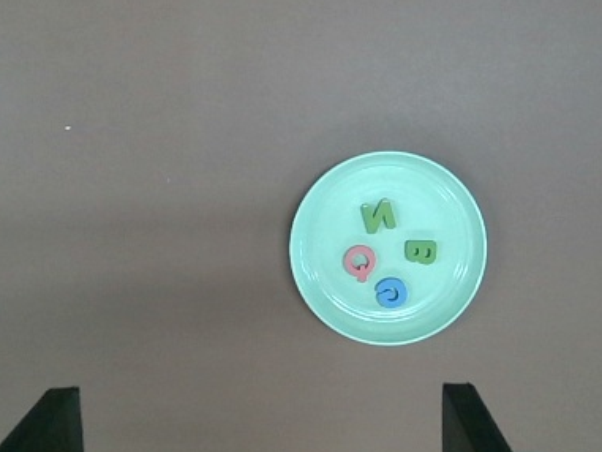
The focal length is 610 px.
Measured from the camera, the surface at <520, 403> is 26.2 in away.
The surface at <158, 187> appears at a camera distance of 25.3 in.
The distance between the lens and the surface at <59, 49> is 24.6 in.
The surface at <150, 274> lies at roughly 25.9 in from the camera.
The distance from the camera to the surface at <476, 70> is 24.2 in.
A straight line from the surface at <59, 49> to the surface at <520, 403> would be 24.2 in long.
